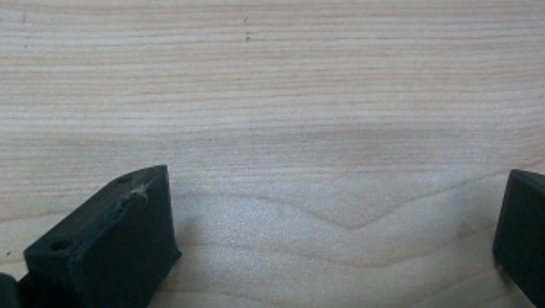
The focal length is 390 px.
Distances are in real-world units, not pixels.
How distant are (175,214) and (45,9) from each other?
10.5 cm

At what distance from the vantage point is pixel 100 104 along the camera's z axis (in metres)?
0.145

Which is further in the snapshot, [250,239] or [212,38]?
[212,38]

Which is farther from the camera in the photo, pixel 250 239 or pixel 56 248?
pixel 250 239

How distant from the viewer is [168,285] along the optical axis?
11.6 cm

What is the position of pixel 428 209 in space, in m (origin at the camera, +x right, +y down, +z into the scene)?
(0.052, 0.018, 0.124)

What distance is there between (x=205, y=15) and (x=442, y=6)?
102mm

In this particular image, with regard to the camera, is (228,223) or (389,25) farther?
(389,25)

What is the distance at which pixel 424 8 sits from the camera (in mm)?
167

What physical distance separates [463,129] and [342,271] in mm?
71

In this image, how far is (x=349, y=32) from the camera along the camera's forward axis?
16.0cm

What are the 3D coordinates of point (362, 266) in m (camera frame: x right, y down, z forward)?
(0.028, 0.035, 0.116)

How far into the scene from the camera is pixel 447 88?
0.147 meters

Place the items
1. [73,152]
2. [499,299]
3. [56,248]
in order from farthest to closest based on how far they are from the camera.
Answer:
[73,152] → [499,299] → [56,248]

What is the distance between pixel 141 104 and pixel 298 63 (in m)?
0.061

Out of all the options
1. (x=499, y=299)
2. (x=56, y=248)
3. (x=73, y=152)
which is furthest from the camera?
(x=73, y=152)

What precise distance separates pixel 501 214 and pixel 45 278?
10.0cm

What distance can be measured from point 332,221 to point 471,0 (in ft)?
0.401

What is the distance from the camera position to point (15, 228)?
12.4cm

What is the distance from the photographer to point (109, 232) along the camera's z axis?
7.2 centimetres

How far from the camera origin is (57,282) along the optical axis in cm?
6.5

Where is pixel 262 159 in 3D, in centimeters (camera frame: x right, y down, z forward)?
(-0.3, 0.2, 13.4)

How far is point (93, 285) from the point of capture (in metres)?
0.067
